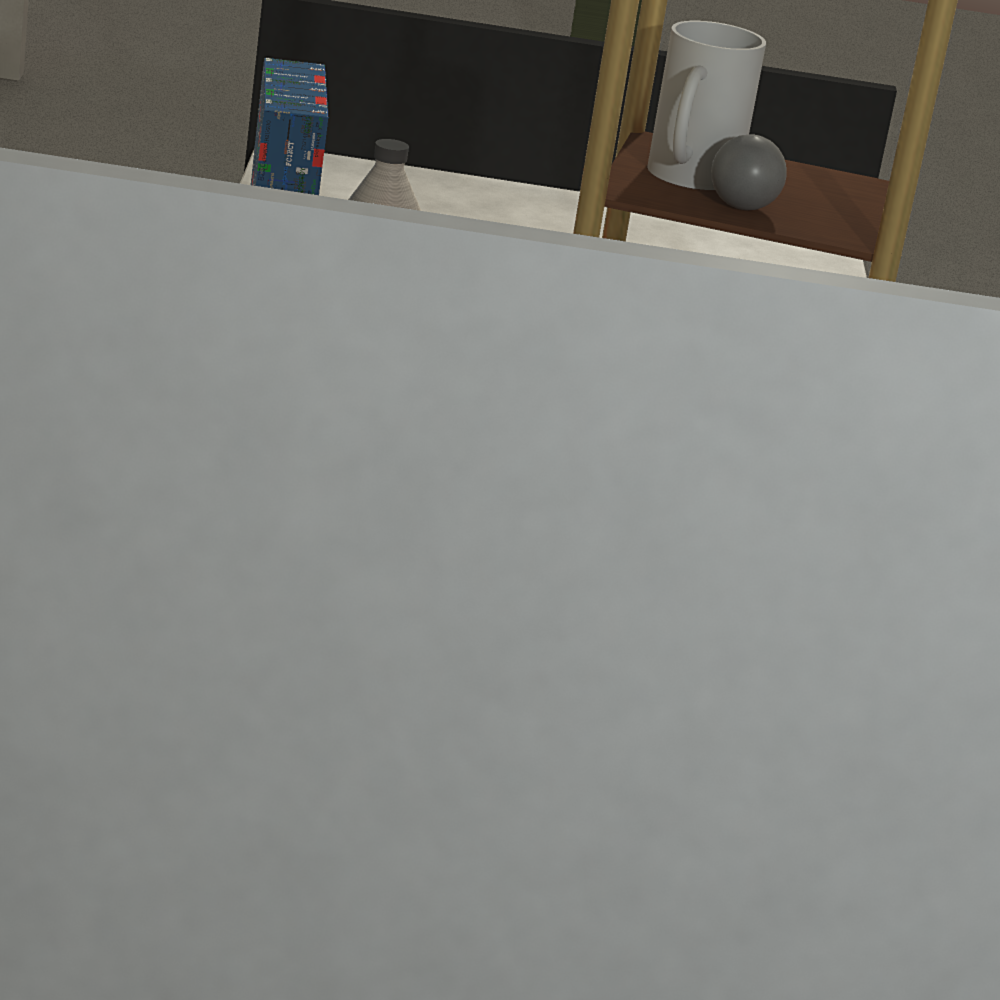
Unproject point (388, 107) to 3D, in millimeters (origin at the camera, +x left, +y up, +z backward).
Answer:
(122, 430, -2902)

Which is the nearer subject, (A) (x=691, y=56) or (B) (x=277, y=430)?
(B) (x=277, y=430)

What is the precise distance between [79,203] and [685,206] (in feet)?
2.37

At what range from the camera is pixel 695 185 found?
2.04 m

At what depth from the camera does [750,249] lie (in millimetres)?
2841

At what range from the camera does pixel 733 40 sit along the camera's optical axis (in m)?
2.05

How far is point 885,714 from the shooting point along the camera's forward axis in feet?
4.85

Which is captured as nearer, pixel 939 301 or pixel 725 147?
pixel 939 301

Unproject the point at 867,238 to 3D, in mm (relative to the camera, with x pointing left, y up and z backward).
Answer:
(-276, 196, -1988)

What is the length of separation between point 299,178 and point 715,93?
523 mm

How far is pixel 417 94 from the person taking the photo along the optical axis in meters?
2.89

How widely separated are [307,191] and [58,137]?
94.96 inches

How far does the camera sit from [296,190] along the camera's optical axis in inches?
94.53

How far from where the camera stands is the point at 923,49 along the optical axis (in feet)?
6.17

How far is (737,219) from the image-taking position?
6.512 ft

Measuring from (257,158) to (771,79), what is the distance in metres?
0.70

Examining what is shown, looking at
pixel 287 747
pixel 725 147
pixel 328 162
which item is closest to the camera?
pixel 287 747

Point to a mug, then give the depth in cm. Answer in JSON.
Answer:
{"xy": [703, 99], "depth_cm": 200.6}
